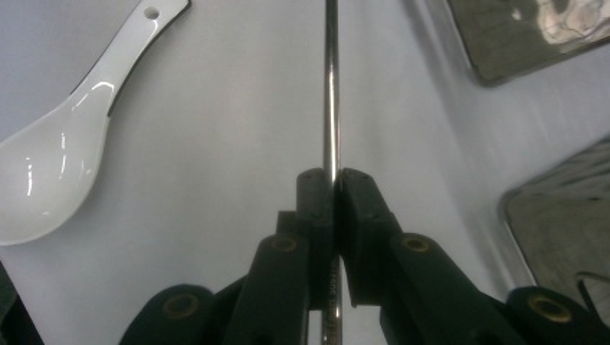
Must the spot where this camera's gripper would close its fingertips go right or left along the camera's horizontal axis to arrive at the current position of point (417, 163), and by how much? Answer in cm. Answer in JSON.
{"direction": "right", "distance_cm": 5.2}

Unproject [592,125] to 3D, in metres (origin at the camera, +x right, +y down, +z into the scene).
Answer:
(0.167, -0.027, 0.181)

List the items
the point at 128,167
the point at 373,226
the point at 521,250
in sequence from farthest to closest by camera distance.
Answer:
1. the point at 521,250
2. the point at 128,167
3. the point at 373,226

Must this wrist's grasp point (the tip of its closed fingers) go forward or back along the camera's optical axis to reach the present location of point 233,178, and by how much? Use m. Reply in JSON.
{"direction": "forward", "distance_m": 0.044}

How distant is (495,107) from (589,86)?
60 millimetres

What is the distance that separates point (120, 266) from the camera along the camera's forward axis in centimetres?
15.1

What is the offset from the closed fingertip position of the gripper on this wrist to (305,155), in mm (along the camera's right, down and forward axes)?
(-8, -15, 49)

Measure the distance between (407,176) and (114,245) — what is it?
152 mm

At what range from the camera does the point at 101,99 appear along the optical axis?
13.7 centimetres

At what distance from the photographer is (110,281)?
0.150 metres

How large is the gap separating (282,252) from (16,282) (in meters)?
0.158

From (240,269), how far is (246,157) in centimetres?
5.7

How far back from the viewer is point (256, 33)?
0.158m

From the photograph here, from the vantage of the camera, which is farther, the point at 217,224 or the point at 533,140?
the point at 533,140

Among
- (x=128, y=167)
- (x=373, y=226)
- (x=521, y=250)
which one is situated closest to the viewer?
(x=373, y=226)

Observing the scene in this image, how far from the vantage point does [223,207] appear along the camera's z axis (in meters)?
0.156

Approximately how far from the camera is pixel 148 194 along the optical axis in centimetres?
15.2

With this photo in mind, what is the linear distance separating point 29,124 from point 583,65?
29.4 cm

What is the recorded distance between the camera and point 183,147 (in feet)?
0.504

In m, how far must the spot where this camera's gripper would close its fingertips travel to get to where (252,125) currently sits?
0.065

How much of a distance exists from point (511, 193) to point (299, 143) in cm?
12.3

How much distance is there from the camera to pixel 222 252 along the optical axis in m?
0.157

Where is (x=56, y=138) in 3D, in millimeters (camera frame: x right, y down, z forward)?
(-108, -15, 135)

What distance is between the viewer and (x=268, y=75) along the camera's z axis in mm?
158

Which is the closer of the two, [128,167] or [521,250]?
[128,167]

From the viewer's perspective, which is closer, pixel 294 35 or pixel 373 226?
pixel 373 226

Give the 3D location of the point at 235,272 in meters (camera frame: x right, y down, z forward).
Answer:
(-0.035, 0.050, 0.158)
